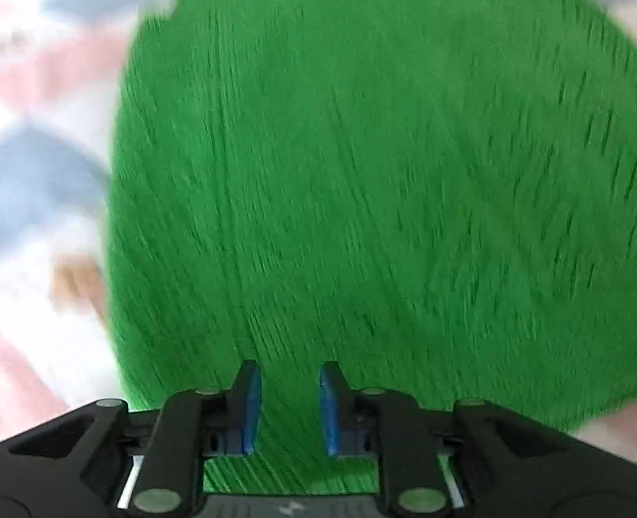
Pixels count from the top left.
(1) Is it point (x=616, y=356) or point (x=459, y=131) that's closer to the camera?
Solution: point (x=616, y=356)
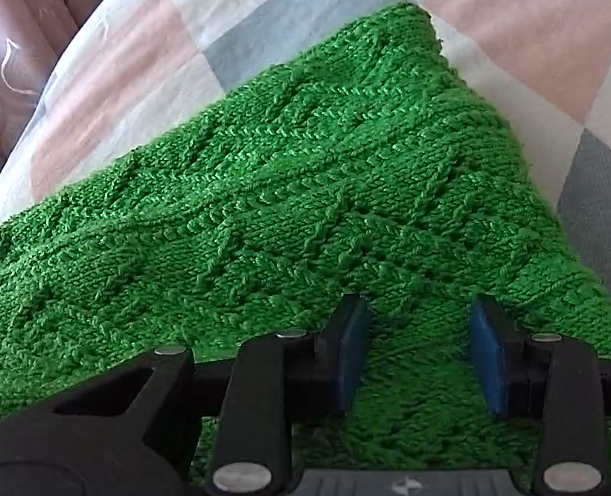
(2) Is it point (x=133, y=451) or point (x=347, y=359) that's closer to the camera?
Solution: point (x=133, y=451)
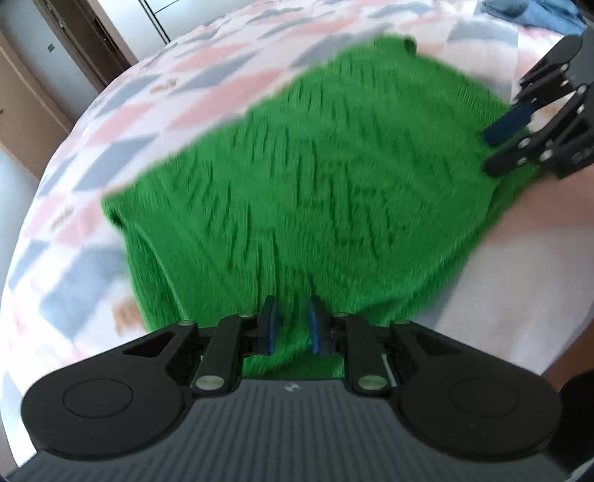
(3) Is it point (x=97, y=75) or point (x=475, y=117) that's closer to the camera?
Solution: point (x=475, y=117)
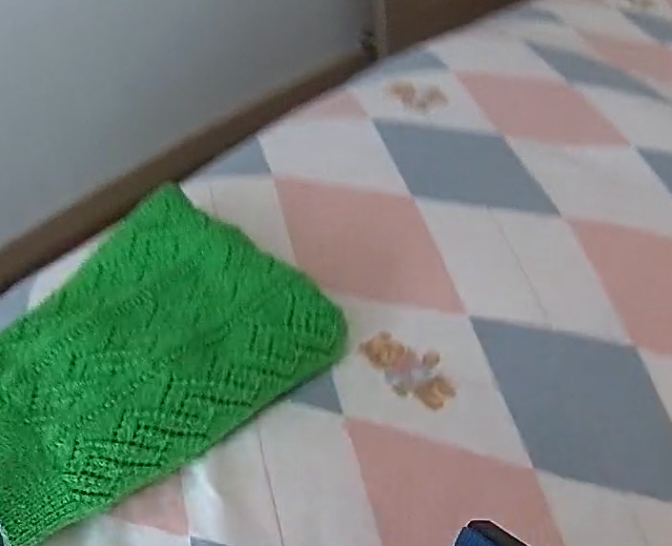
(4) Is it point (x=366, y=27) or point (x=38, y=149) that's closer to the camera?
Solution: point (x=38, y=149)
